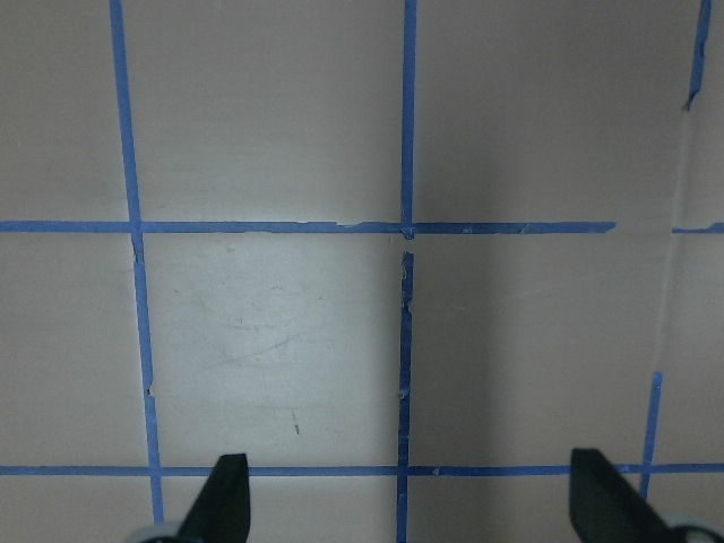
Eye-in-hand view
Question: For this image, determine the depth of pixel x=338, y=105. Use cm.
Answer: approximately 44.9 cm

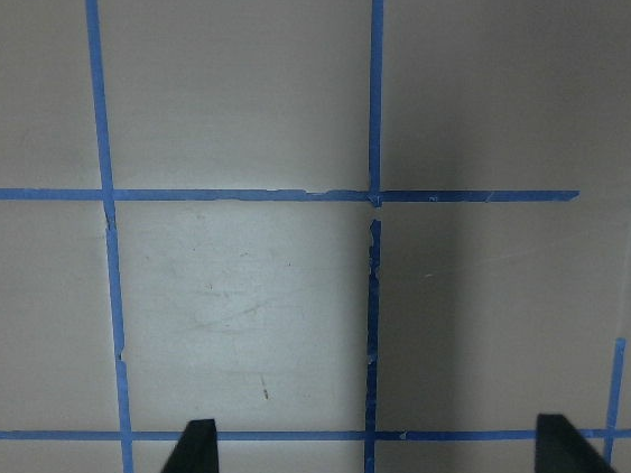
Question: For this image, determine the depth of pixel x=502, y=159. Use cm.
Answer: approximately 46.5 cm

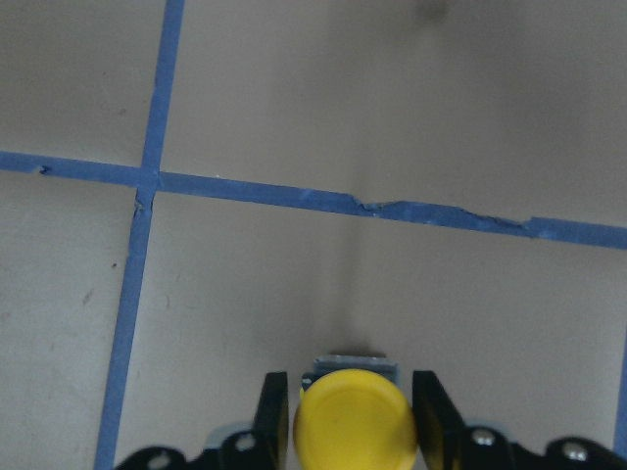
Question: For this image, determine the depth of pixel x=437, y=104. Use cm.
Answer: approximately 21.7 cm

